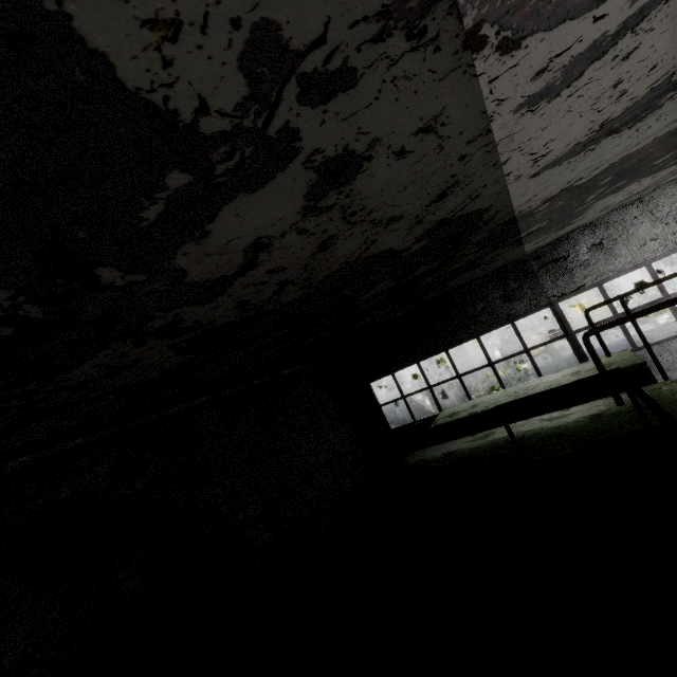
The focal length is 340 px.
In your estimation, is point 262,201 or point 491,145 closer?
point 262,201

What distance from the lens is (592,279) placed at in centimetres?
1102

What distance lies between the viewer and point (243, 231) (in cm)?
228

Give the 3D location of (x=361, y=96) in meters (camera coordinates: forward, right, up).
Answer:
(1.61, 0.11, 1.15)

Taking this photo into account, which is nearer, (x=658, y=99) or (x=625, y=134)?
(x=658, y=99)

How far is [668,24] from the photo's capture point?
2.16 metres

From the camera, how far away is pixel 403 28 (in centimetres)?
136

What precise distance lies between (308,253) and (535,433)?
6.55 metres

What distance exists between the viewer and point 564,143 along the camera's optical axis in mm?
3314

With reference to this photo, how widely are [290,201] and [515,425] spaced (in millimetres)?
7939

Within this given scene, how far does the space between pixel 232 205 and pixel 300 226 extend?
27.5 inches

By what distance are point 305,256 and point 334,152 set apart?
131 centimetres

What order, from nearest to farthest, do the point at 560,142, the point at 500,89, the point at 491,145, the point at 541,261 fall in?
the point at 500,89, the point at 491,145, the point at 560,142, the point at 541,261

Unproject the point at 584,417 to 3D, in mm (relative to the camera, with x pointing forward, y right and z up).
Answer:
(6789, 4933, -1581)

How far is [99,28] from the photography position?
0.95 m

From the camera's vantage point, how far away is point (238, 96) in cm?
133

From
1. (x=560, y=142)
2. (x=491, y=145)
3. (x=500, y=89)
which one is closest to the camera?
(x=500, y=89)

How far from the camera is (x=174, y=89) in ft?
3.92

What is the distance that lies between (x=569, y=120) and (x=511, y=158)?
48cm

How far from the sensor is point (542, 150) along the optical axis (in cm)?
325

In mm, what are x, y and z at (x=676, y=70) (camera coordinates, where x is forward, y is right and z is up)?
(2855, 2851, 2262)

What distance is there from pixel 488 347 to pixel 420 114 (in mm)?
35261

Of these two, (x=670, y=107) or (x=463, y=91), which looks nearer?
(x=463, y=91)
